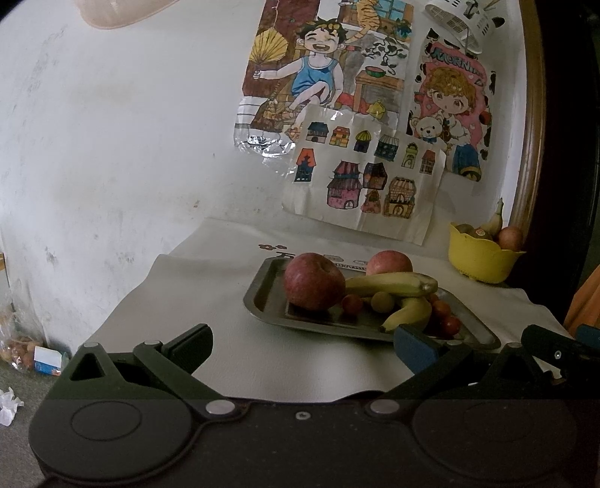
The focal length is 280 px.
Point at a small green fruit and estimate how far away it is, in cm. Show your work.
Position in the image: (383, 301)
Endpoints: (370, 302), (395, 302)
Span in pixels = 395 - 370 = 25 px
True span ≈ 3.1 cm
Depth = focal length × true span / span in pixels = 280 × 3.1 / 25 = 34.7 cm
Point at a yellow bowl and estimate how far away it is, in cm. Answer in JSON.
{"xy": [480, 259], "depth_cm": 52.4}
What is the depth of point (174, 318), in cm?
25.4
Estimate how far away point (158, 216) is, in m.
0.637
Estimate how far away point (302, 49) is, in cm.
52.7
